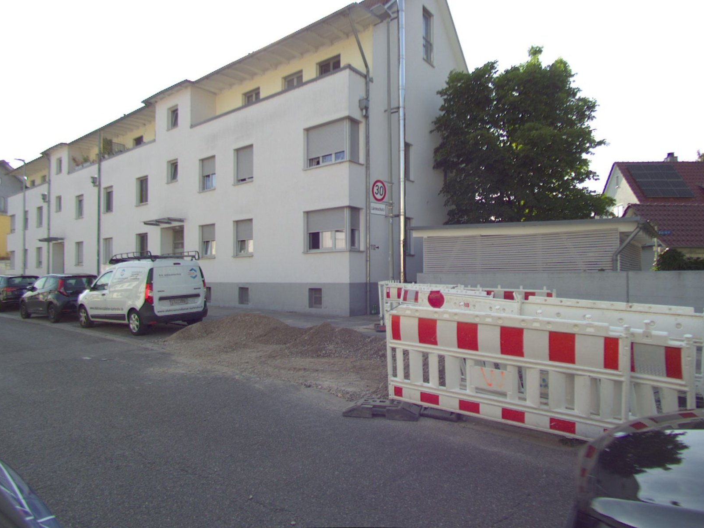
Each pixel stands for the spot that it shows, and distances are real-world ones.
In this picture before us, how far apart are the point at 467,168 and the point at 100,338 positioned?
44.1ft

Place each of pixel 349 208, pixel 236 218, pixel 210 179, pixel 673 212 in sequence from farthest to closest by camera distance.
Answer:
pixel 673 212 > pixel 210 179 > pixel 236 218 > pixel 349 208

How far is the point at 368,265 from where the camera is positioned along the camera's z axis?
14.0m

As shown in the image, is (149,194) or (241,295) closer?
(241,295)

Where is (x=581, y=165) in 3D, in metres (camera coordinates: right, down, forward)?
(9.19, -3.83, 17.39)

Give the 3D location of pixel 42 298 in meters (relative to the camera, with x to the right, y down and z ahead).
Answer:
(-9.43, 1.02, 13.53)

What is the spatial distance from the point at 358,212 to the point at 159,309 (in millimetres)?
6584

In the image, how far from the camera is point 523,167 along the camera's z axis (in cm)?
1415

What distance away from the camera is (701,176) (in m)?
28.6

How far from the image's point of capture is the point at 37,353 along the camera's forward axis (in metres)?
8.30

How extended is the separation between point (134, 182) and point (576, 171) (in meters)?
20.2

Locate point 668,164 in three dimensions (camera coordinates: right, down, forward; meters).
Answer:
(21.39, -6.55, 29.37)

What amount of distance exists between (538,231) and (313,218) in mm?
7186

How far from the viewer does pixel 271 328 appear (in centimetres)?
930

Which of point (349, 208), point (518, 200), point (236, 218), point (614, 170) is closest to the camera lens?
point (349, 208)

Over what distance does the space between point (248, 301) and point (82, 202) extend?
16362mm

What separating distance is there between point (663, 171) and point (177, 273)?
104 feet

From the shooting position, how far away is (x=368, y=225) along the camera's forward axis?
14.1 metres

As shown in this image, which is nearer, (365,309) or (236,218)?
(365,309)

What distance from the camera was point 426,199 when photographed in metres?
17.3

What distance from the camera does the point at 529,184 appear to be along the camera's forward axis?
16.0 m

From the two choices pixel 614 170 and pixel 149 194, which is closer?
pixel 149 194

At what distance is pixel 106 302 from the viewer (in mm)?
11199
